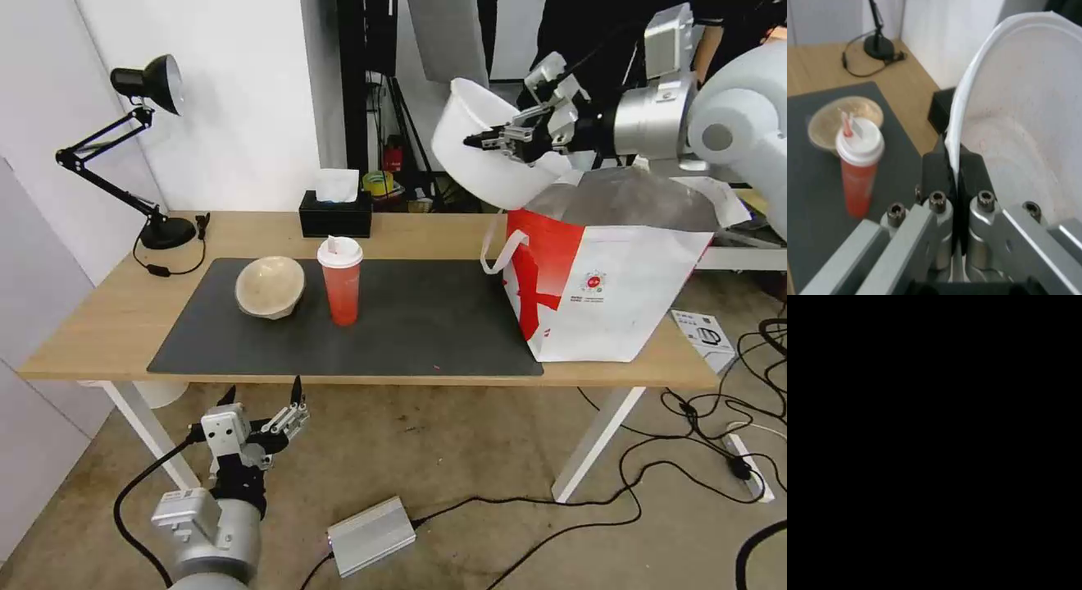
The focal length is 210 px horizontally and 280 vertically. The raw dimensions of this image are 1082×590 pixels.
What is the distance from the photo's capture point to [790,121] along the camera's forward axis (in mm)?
601

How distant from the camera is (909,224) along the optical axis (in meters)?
0.074

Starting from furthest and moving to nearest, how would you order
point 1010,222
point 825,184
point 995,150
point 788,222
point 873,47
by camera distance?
point 873,47
point 825,184
point 788,222
point 995,150
point 1010,222

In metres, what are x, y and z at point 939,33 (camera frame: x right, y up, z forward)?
(0.021, 0.373, 0.893)

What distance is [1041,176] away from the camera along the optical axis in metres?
0.204

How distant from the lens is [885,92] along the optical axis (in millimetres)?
812

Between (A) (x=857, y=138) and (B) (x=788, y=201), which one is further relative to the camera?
(B) (x=788, y=201)

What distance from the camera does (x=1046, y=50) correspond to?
169 millimetres

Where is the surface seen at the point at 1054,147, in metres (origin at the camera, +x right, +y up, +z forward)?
(0.117, 0.000, 0.202)

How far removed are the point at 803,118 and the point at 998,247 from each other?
696 mm

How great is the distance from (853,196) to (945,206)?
402mm

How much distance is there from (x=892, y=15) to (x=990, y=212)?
1.157m

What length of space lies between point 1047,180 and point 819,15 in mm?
1376

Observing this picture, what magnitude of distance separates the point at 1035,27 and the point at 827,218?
0.507 m

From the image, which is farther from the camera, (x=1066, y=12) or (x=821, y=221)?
(x=1066, y=12)

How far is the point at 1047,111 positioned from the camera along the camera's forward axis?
0.195 m

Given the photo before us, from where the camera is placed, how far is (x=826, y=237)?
1.513 feet

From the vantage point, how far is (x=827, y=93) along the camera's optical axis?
2.311 feet

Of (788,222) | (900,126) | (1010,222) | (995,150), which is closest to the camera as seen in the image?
(1010,222)

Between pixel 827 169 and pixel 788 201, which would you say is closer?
pixel 788 201

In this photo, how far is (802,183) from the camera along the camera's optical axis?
1.679ft

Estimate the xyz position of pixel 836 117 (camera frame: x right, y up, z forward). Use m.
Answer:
(-0.291, 0.068, 0.604)
